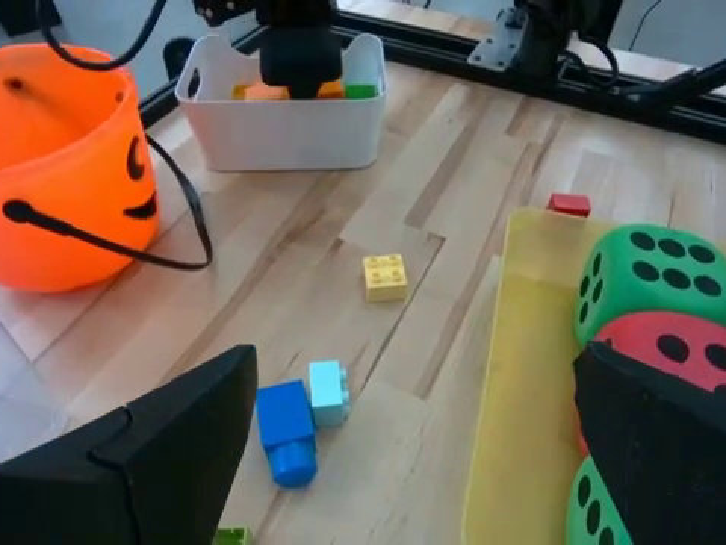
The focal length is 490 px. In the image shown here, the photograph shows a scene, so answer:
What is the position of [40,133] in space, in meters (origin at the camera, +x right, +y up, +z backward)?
(-0.286, 0.122, -0.434)

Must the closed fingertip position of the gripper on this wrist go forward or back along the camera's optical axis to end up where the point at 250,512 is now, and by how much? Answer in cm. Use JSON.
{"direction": "forward", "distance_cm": 18.3}

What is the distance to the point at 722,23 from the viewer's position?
3.040ft

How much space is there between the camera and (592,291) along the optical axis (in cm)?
34.7

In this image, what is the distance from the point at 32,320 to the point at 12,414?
11.9 centimetres

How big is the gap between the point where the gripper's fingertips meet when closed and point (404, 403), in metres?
0.241

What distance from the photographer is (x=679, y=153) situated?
1.740 feet

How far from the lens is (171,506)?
7.1cm

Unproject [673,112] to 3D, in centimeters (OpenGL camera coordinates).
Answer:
(35.5, 18.2, -55.3)

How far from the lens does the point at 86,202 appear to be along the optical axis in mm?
332

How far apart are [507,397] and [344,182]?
10.39 inches

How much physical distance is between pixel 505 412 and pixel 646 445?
0.268 metres

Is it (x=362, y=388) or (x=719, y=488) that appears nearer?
(x=719, y=488)

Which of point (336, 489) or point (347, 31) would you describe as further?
point (347, 31)

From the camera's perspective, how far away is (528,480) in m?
0.303

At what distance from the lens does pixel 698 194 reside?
48.7cm

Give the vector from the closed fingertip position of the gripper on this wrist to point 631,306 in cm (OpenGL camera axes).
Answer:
(15.8, -0.1, -19.6)

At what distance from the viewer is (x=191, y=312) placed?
0.389 m

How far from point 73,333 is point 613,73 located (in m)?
0.640

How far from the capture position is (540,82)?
59.4cm

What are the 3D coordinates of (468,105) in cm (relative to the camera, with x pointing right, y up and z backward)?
(12.7, 20.2, -59.2)

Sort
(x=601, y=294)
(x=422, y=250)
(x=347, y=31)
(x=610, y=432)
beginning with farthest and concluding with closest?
(x=347, y=31) > (x=422, y=250) > (x=601, y=294) > (x=610, y=432)

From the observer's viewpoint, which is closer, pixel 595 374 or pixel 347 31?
pixel 595 374

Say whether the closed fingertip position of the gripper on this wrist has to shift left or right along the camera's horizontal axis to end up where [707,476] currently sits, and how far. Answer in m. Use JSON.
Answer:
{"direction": "right", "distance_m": 0.037}

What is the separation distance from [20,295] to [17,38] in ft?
10.388

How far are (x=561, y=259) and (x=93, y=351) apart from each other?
370 mm

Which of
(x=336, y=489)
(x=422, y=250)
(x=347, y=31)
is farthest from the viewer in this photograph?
(x=347, y=31)
